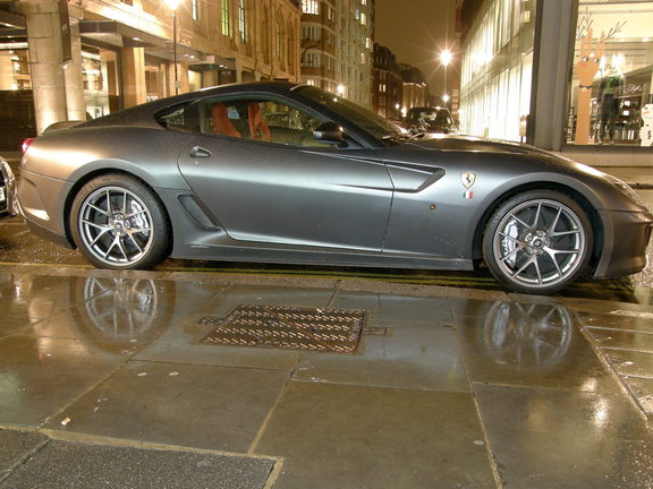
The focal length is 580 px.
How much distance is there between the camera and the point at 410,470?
2.05 m

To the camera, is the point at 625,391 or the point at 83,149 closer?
the point at 625,391

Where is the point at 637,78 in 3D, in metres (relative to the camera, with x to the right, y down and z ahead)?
(7.76, -4.14, 14.62)

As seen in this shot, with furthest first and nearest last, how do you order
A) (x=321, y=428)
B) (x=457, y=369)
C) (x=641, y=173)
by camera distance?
(x=641, y=173), (x=457, y=369), (x=321, y=428)

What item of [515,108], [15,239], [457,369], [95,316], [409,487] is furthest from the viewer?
[515,108]

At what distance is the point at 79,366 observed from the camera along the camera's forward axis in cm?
291

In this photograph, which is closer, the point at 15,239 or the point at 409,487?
the point at 409,487

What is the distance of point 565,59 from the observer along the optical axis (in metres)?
14.2

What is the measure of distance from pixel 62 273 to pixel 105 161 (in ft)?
3.22

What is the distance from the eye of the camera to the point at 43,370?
9.37ft

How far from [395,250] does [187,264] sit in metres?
1.92

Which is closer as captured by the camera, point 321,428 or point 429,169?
point 321,428

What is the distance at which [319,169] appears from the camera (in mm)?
4168

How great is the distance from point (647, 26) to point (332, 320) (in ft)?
47.7

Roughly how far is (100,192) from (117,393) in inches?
94.9

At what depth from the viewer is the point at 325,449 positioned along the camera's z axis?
2176 mm

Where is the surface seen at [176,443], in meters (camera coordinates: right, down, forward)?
(-0.57, 0.76, 2.21)

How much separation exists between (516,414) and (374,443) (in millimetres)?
656

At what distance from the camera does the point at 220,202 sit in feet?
14.3

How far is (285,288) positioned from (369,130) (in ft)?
4.37

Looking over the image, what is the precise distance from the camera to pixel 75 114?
19.2m

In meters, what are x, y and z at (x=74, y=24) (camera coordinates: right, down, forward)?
(-8.11, -7.09, 18.56)

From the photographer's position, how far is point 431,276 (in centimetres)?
471
